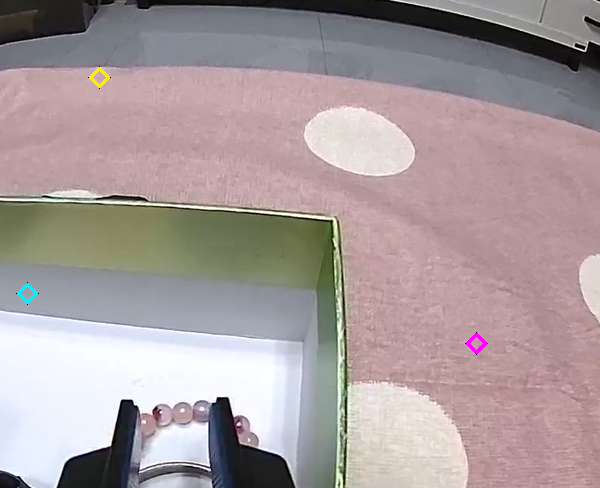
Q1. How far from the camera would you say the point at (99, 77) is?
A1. The point at (99, 77) is at a depth of 0.330 m.

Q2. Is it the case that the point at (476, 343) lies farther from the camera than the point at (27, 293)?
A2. Yep.

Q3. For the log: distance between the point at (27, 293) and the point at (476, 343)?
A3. Taking depth into account, the point at (27, 293) and the point at (476, 343) are 0.202 m apart.

